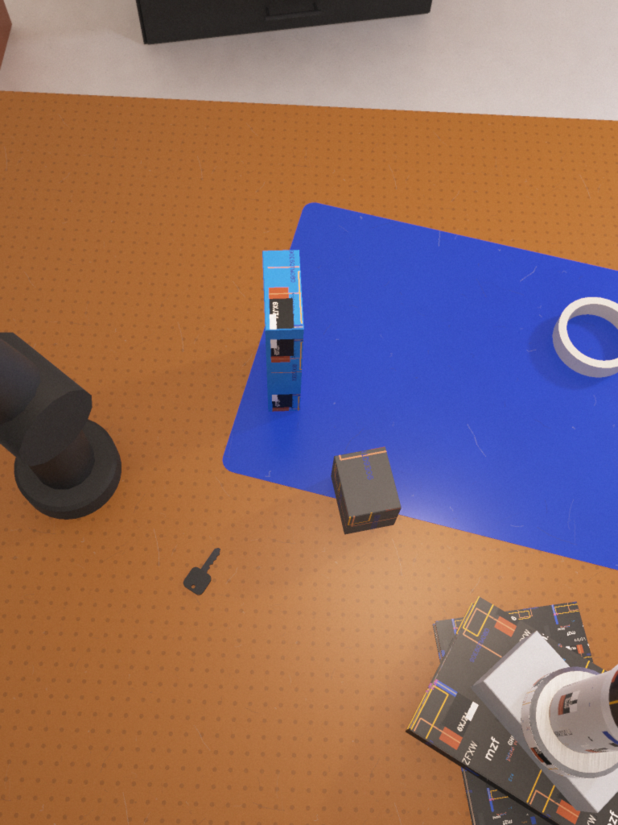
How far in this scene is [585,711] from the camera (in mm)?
573

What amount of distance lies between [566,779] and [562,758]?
1.80 inches

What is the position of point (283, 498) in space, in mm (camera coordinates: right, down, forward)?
(-27, 92, 870)

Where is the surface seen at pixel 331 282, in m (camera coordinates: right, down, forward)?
(0.027, -0.158, 0.984)

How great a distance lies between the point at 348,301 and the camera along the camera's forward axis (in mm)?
973

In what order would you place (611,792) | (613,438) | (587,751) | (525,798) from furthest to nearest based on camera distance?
(613,438) → (525,798) → (611,792) → (587,751)

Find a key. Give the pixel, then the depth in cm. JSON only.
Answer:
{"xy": [200, 575], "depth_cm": 83.0}

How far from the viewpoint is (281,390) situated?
2.826 feet

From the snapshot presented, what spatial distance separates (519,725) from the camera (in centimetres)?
69.2

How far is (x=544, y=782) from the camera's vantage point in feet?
2.354

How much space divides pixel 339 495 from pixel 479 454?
0.562 ft

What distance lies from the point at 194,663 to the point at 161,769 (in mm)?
98

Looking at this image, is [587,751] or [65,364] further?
[65,364]

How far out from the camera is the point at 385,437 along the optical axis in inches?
35.49

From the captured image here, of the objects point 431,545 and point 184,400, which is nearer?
point 431,545

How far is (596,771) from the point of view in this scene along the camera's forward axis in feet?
2.100

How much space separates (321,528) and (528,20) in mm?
1714

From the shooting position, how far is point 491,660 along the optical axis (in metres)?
0.759
